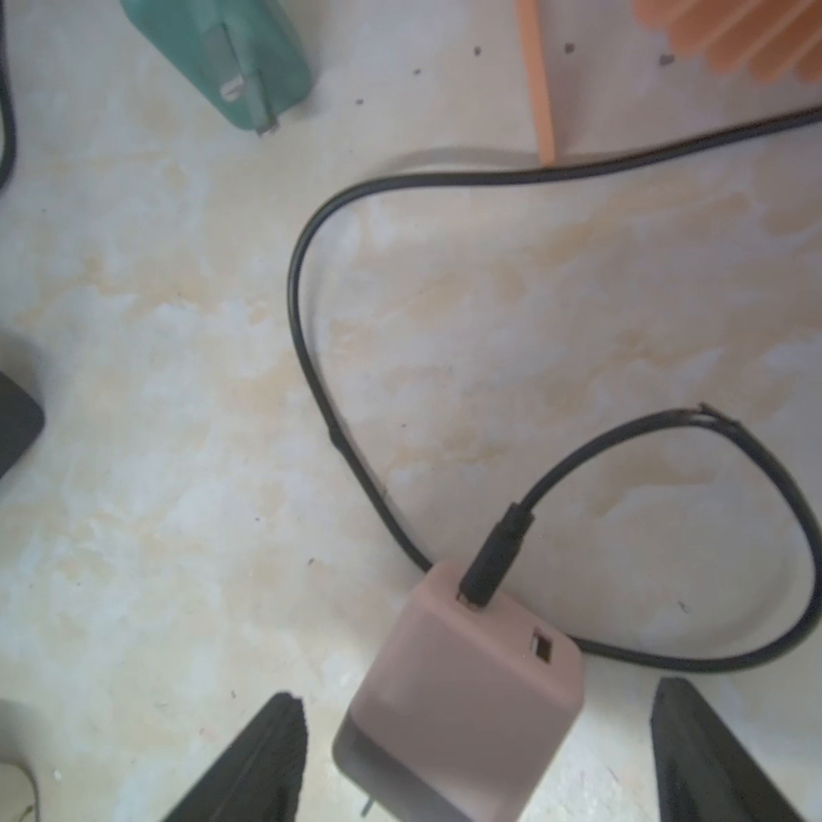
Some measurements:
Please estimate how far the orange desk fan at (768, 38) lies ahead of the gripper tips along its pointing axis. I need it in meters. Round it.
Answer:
About 0.05m, forward only.
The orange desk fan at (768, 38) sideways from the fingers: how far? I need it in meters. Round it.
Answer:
It comes to 0.06m right.
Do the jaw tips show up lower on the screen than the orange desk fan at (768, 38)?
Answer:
Yes.
